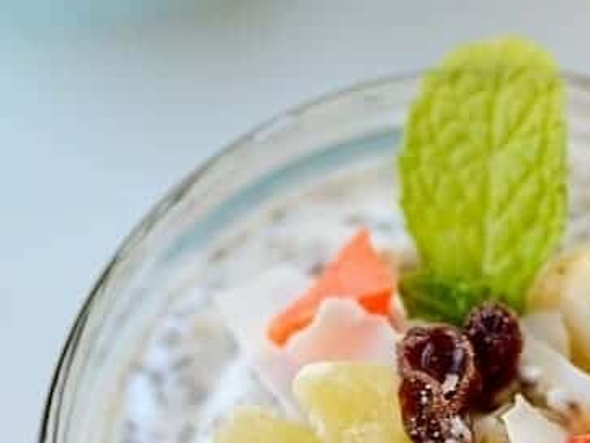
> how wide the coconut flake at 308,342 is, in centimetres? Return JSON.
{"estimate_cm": 1.4}
